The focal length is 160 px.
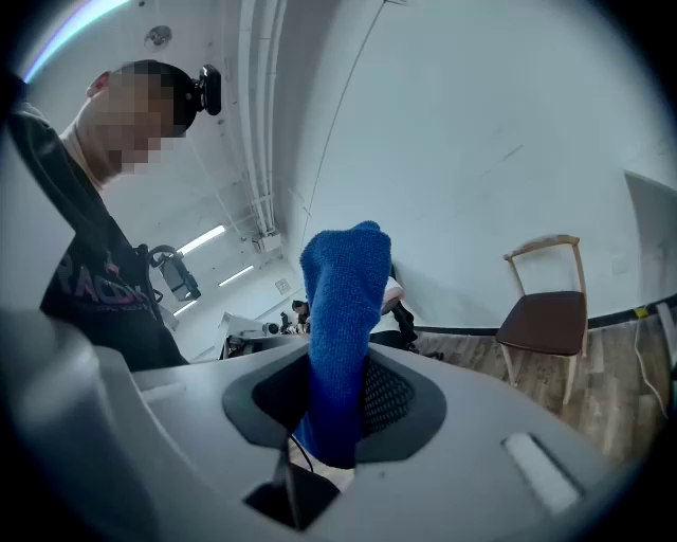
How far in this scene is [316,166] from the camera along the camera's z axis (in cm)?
162.6

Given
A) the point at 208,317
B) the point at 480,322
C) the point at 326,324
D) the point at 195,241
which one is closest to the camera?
the point at 326,324

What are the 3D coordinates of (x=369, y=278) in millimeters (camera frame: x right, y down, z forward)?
(16, 7, 80)

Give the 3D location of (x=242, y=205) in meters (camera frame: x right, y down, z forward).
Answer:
(-2.041, -1.291, 3.021)

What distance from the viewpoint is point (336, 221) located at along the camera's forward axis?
6.284 ft

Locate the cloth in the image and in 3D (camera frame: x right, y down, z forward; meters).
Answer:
(344, 340), at (0.003, 0.037, 0.075)

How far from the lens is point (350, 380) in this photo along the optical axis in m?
0.07

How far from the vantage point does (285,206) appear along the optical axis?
3044mm

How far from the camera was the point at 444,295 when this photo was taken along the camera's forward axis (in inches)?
46.17

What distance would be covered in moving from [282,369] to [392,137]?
48.89 inches

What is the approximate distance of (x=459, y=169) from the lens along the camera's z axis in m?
0.66

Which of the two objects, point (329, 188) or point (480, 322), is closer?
point (480, 322)

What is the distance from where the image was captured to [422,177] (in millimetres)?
860

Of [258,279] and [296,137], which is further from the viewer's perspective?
[258,279]

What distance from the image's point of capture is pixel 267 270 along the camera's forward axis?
5.50 meters

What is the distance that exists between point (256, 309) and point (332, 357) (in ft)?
19.78

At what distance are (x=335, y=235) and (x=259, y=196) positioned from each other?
2687 millimetres

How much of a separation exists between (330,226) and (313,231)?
60.7 centimetres
